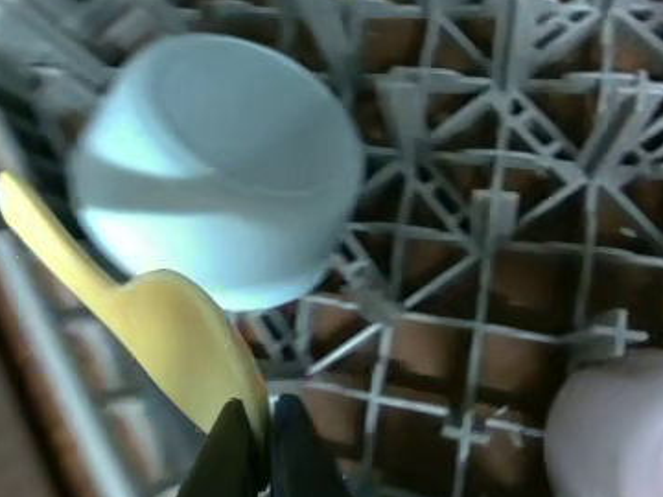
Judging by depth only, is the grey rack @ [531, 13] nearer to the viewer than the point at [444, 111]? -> yes
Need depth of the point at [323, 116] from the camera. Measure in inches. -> ~9.3 in
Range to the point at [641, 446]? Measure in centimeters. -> ~16.5 cm
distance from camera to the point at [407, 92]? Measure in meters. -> ~0.220 m
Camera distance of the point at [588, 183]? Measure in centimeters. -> ~26.6 cm
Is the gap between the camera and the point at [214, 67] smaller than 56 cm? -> yes
